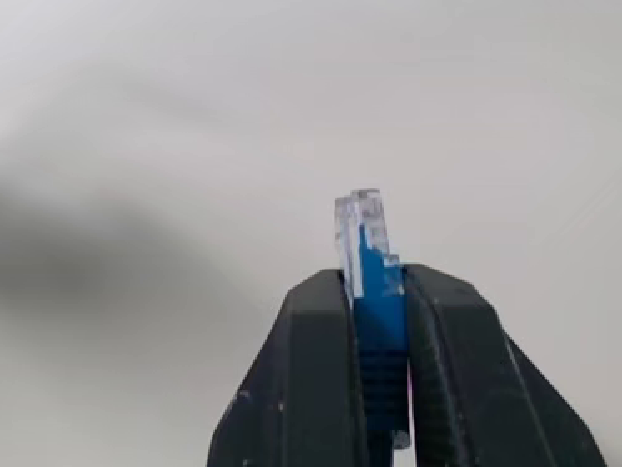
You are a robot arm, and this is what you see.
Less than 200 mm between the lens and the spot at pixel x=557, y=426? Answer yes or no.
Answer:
Yes.
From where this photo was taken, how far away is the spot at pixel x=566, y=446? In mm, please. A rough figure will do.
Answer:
~64 mm.
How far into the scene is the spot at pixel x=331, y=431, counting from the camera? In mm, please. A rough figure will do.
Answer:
~62 mm.
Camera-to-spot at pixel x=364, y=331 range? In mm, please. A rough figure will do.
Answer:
~86 mm.
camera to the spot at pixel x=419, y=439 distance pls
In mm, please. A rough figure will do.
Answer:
~78 mm.
